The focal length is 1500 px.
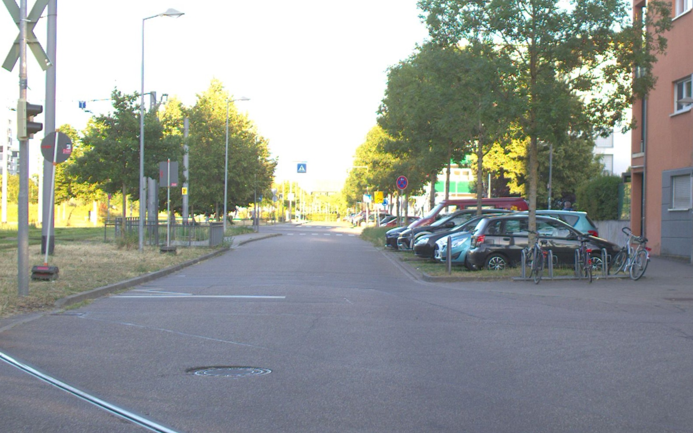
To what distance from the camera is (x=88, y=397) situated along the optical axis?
465 inches

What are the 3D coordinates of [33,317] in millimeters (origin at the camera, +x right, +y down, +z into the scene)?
(-4023, 1288, 19263)

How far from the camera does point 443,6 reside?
3458 centimetres

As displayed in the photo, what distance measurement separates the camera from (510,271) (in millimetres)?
34406

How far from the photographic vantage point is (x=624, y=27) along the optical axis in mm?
32509

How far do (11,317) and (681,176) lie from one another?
1190 inches

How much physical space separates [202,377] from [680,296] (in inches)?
669

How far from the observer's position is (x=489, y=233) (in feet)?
122

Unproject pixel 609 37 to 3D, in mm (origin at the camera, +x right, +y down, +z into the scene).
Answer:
(5767, -3900, 32876)

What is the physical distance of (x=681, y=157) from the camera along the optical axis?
45.2 m

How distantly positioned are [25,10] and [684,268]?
66.4 ft

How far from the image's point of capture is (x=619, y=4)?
3332 cm

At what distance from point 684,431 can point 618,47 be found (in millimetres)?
22595

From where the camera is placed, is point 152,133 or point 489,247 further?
point 152,133

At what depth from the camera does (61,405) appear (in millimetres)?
11184

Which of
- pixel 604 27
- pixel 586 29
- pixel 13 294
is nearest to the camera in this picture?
pixel 13 294

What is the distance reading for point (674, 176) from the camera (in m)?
45.9

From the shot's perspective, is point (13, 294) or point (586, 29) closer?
point (13, 294)

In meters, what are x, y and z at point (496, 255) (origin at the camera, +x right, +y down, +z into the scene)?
(3.70, 0.96, 36.88)

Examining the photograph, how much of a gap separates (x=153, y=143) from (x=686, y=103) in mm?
17050

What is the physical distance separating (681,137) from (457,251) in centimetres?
971

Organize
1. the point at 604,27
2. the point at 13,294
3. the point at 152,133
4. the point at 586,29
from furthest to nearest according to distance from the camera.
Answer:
the point at 152,133
the point at 586,29
the point at 604,27
the point at 13,294
